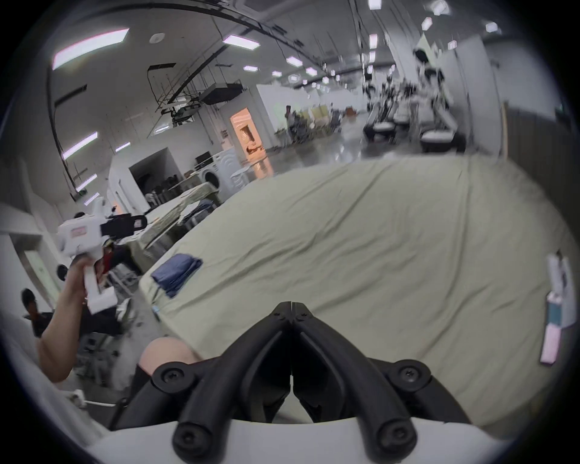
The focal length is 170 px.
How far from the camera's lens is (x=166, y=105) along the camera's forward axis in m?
3.836

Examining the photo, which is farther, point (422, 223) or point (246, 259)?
point (246, 259)

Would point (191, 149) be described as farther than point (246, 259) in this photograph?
Yes

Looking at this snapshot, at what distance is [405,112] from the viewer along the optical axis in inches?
128.38

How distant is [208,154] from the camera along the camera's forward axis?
6770 mm

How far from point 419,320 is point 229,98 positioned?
867.2cm

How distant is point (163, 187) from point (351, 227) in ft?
24.907

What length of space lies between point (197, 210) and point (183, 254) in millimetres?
913

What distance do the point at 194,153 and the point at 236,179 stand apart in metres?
5.813

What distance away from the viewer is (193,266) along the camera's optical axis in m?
0.570

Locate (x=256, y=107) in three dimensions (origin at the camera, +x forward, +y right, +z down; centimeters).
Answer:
(603.5, -142.3, -532.6)

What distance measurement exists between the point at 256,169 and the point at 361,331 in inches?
207.90

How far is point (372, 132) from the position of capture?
2.987 m

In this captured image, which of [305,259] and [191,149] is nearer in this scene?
[305,259]

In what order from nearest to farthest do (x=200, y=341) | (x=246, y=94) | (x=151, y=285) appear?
(x=200, y=341), (x=151, y=285), (x=246, y=94)

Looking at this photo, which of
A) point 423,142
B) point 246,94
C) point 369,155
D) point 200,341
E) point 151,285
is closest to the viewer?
point 200,341

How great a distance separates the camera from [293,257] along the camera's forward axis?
0.453 meters

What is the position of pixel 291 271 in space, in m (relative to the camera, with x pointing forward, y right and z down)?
(0.415, 0.004, 0.097)

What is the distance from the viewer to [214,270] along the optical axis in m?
0.530

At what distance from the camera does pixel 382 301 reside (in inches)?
10.68

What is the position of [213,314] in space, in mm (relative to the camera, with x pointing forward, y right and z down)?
(374, -193, 208)

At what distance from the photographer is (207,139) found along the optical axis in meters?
6.784

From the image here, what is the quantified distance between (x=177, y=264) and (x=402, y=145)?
3.622 metres
